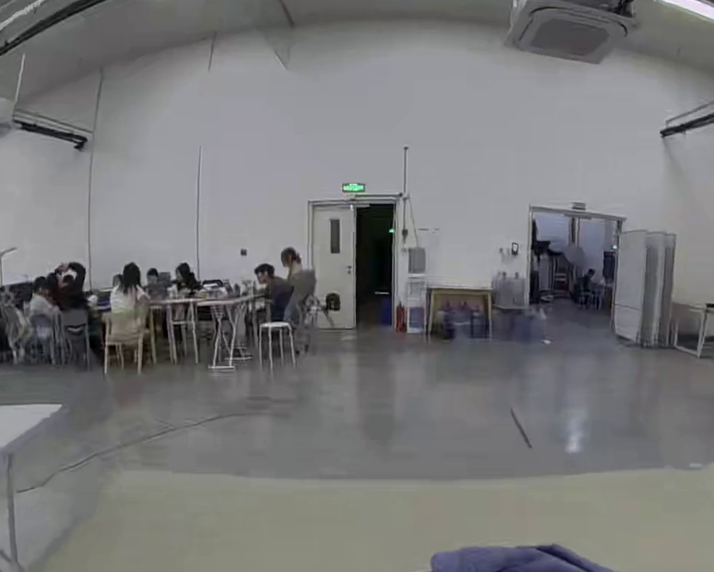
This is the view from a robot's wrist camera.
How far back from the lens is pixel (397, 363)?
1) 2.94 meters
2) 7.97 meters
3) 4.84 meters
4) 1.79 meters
3
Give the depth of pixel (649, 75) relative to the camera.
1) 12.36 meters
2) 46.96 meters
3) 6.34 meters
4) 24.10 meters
3
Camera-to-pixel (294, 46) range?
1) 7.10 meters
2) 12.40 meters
1
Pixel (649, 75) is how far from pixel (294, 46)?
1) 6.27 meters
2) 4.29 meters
1
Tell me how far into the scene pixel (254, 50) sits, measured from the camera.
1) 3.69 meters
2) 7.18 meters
2
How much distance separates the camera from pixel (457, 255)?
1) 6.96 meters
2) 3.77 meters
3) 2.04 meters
1
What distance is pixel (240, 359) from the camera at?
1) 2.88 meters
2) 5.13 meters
2
